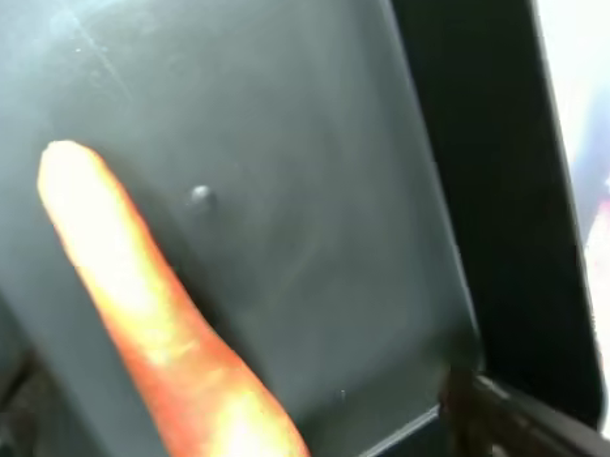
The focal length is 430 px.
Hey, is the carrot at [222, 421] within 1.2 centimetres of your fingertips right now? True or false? False
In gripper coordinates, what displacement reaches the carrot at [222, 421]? 0.4 centimetres left / 2.2 centimetres down / 0.8 centimetres forward
